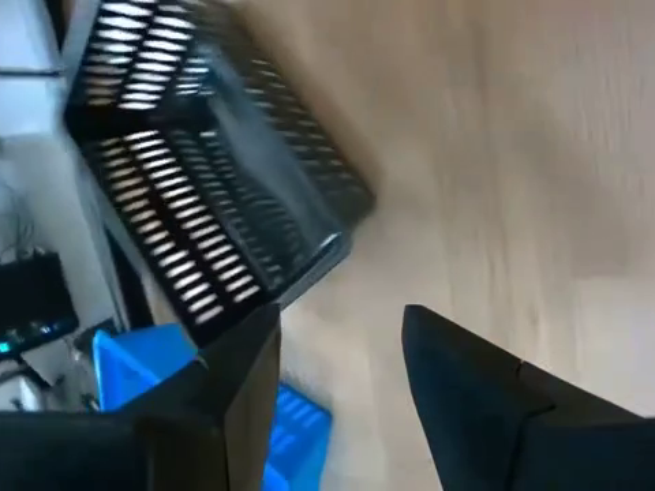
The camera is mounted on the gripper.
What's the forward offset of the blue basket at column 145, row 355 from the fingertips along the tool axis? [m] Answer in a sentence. Counting only the direction the gripper points, the blue basket at column 145, row 355 is ahead of the jaw tips by 0.126 meters.
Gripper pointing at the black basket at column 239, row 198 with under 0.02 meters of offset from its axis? No
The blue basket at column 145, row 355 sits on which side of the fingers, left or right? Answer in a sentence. The side of the gripper that the blue basket at column 145, row 355 is on is the left.
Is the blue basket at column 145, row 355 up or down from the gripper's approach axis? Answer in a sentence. For pointing at the blue basket at column 145, row 355, the required vertical shift in the gripper frame is down.
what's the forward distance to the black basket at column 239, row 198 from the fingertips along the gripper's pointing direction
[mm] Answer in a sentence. The forward offset of the black basket at column 239, row 198 from the gripper's fingertips along the gripper's pointing direction is 141 millimeters.
